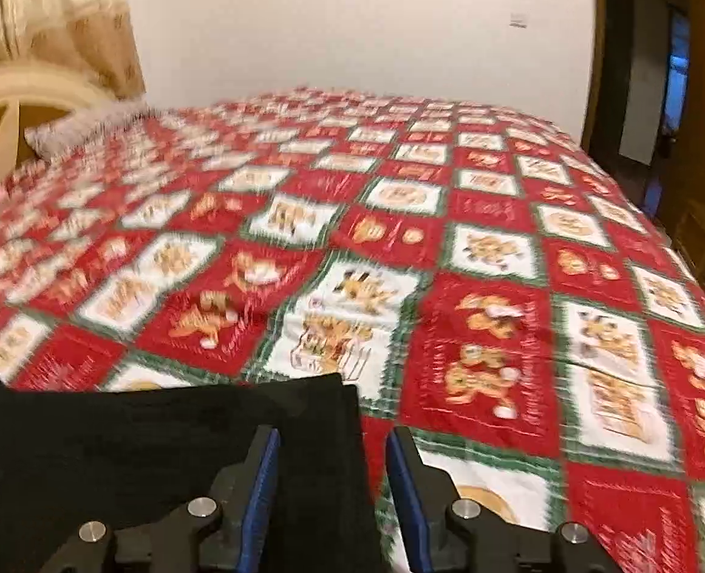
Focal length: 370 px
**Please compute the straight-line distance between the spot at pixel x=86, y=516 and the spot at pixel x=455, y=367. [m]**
0.211

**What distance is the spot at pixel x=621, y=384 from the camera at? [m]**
0.194

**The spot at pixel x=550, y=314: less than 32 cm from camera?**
yes

